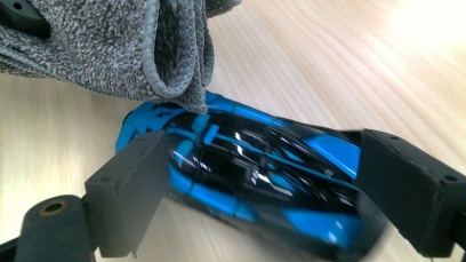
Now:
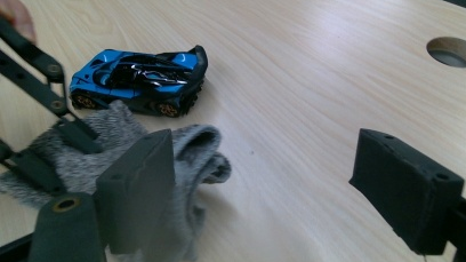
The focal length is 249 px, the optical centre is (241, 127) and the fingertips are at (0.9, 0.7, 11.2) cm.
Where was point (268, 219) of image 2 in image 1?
out of view
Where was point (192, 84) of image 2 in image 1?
[365, 238]
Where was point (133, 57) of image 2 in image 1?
[240, 124]
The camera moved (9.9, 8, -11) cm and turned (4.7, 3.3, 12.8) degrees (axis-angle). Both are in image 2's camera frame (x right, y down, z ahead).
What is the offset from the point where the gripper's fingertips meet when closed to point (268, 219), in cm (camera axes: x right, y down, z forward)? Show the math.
In image 1: out of view, so can't triangulate
Estimated depth ≈ 17.7 cm
Right of the camera = (x - centre x) · depth / focal length = (268 - 241) · 17.7 / 249 = 1.9 cm
Down from the camera = (y - centre y) · depth / focal length = (219 - 127) · 17.7 / 249 = 6.5 cm
From the fingertips = (right, down, depth) - fingertips = (1.9, 6.5, 17.7) - (0.9, 0.7, 11.2) = (1.0, 5.8, 6.5) cm
Would closing now pinch that exact spot? no
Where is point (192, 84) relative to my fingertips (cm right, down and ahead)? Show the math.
In image 1: (365, 238)
Lens distortion: small
Corrected for the turn = (365, 238) rotated by (-4.7, -3.3, -12.8) degrees = (375, 230)
Parallax in x = 375 - 192 = 183 px
Pixels from centre = 375 - 241 = 134 px
Depth = (focal length · move right - pixels from centre · move ahead) / parallax = (249 · 9.9 - 134 · (-11)) / 183 = (2465.1 - (-1474)) / 183 = 3939.1 / 183 = 21.5 cm
Right of the camera = (x - centre x) · depth / focal length = (192 - 241) · 21.5 / 249 = -4.2 cm
Down from the camera = (y - centre y) · depth / focal length = (84 - 127) · 21.5 / 249 = -3.7 cm
From the fingertips = (right, down, depth) - fingertips = (-4.2, -3.7, 21.5) - (0.9, 0.7, 11.2) = (-5.1, -4.4, 10.3) cm
Would closing now pinch that exact spot? no
